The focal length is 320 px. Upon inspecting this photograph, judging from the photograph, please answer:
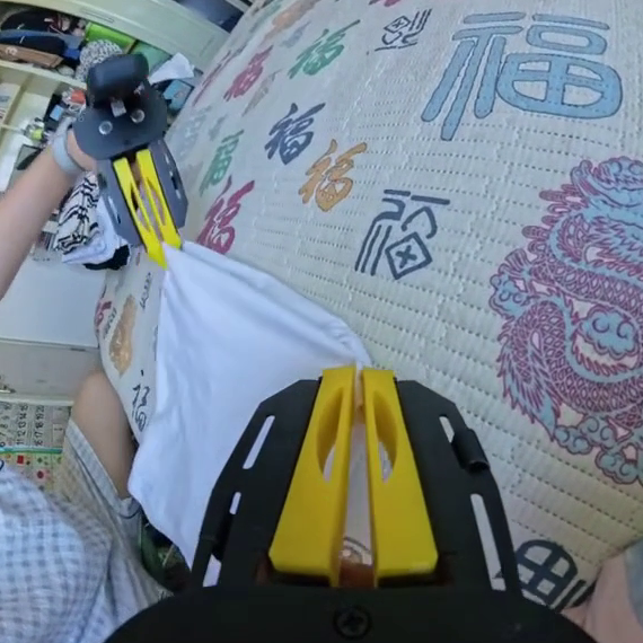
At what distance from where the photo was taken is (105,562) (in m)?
0.364

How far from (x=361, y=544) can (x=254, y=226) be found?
28.8 centimetres

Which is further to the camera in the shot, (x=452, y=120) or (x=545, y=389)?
(x=452, y=120)

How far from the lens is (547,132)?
14.0 cm

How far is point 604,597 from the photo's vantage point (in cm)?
6.7

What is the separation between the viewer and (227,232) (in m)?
0.345

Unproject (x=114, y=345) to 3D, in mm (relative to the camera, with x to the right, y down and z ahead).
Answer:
(-472, 37, 648)

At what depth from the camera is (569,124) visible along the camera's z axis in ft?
0.431

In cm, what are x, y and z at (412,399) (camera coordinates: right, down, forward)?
(2.9, 2.5, 9.6)

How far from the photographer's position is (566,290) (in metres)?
0.123

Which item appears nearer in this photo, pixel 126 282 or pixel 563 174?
pixel 563 174

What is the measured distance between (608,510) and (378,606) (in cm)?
13.5

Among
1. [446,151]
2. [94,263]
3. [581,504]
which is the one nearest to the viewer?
[581,504]

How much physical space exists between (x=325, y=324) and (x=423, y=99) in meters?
0.184

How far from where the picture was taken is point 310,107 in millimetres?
296

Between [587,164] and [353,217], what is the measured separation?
153mm

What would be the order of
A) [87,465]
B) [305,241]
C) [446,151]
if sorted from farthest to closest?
[87,465]
[305,241]
[446,151]

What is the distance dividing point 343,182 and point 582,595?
306 mm

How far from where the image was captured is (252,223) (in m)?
0.314

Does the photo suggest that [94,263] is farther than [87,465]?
Yes

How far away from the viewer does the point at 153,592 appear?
352mm

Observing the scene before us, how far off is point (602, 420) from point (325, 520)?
131 millimetres

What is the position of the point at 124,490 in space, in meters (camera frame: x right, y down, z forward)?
(-0.412, 0.317, 0.521)
